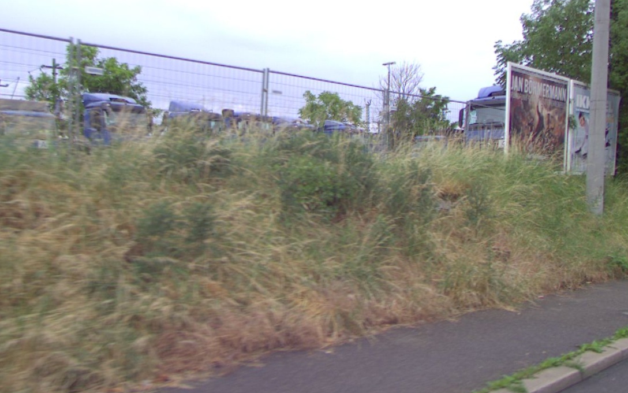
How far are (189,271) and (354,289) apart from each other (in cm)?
195

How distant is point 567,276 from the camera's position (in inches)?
391

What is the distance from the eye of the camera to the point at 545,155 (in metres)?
14.4

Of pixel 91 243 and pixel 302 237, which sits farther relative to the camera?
pixel 302 237

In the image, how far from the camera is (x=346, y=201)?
8875 millimetres

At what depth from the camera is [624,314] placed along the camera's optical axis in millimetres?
7712

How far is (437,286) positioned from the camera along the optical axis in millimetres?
7558

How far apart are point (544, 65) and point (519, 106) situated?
452cm

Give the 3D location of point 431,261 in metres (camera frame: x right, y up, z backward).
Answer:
(1.40, -0.76, -7.11)

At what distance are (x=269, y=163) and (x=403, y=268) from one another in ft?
8.85

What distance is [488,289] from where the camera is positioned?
7.89 m

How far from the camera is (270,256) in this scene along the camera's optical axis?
6.54 metres

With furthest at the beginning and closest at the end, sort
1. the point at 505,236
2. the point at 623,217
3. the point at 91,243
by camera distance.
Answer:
the point at 623,217 → the point at 505,236 → the point at 91,243

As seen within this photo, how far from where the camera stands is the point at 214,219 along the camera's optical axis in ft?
20.3

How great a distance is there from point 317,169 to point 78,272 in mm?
4132

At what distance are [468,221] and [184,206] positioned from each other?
5.44 meters

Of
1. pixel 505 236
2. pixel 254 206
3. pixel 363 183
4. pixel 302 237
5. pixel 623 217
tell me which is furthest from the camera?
pixel 623 217

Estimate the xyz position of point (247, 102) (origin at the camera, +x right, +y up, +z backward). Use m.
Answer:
(-1.16, 1.57, -9.91)

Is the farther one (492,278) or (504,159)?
(504,159)

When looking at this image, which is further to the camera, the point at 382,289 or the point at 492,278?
the point at 492,278

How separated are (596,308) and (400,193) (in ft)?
9.59

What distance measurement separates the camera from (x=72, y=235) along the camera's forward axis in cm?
542

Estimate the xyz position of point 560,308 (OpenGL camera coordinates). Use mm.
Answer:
(3209, -1412, -7910)
